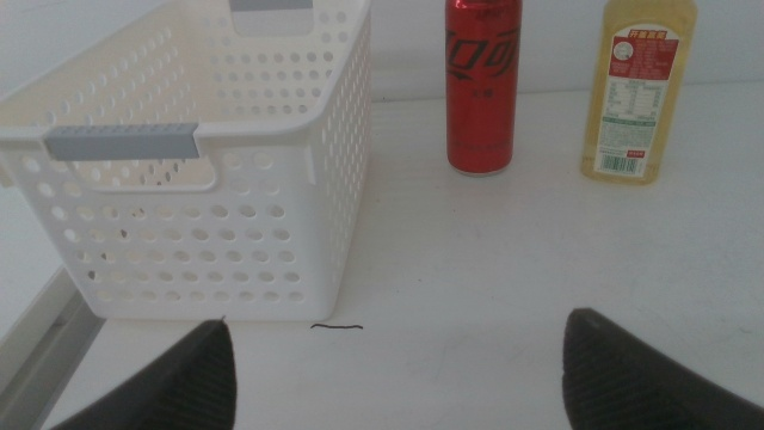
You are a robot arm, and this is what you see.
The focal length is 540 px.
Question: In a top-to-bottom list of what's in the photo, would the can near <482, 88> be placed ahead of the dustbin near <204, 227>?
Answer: yes

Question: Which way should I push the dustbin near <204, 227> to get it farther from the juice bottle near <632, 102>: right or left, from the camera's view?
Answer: left

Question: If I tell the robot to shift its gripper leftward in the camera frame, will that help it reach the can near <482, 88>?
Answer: no

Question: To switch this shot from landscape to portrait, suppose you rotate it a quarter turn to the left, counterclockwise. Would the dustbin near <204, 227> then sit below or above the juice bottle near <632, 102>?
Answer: below

